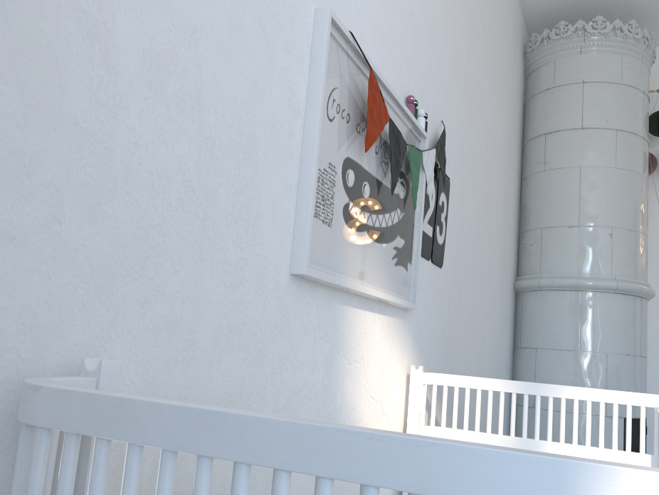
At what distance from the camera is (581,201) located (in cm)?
339

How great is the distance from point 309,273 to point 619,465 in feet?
2.55

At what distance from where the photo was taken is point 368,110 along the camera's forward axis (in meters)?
1.29

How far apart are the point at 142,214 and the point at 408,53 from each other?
1.15 m

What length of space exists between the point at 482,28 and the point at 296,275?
194cm

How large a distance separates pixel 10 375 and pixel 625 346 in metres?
3.27

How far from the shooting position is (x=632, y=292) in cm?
329

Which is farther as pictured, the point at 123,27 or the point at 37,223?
the point at 123,27

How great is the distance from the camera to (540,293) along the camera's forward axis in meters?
3.44

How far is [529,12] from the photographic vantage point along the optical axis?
3764mm

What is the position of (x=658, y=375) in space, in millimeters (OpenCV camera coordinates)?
(1936, 753, 3694)

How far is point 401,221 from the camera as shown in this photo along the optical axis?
1580 mm

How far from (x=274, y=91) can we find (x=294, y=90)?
0.07 metres

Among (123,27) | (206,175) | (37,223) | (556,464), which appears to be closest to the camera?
(556,464)

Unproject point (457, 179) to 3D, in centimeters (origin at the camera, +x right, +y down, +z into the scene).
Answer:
(46, -24, 226)

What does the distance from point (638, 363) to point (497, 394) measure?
807 millimetres

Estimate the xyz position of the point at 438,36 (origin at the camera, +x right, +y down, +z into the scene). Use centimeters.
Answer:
(34, -66, 197)

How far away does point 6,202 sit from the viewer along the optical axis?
58 cm

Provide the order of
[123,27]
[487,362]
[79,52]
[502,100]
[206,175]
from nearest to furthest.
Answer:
[79,52] < [123,27] < [206,175] < [487,362] < [502,100]

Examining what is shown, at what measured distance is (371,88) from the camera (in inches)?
51.4

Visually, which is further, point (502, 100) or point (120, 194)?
point (502, 100)

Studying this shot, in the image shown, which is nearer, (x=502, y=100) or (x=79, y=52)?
(x=79, y=52)

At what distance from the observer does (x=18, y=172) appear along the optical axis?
0.59 m
